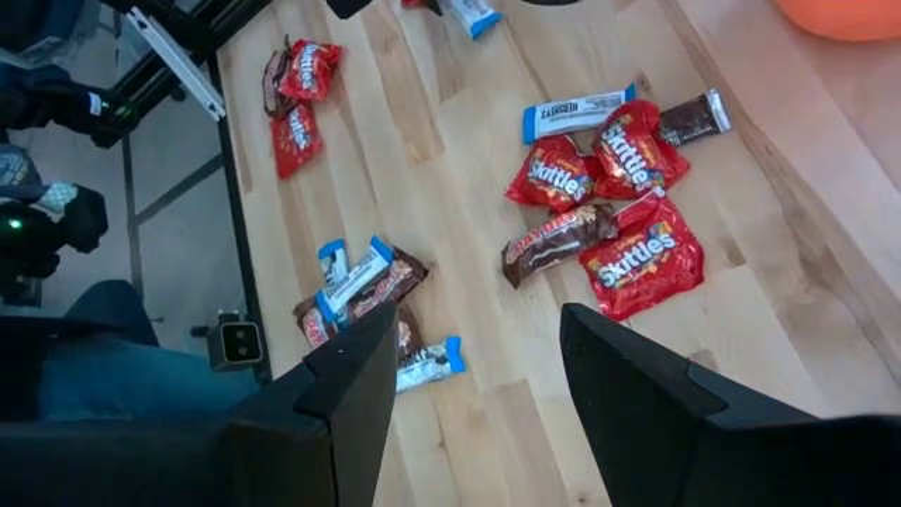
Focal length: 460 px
**How far away is the red packet seen at (642, 162) from the hand's fingertips, in m? Digits only.**
0.259

**Distance from the end of the fingers to the dark brown candy bar seen at (573, 231), please. Answer in m. Digits only.**
0.251

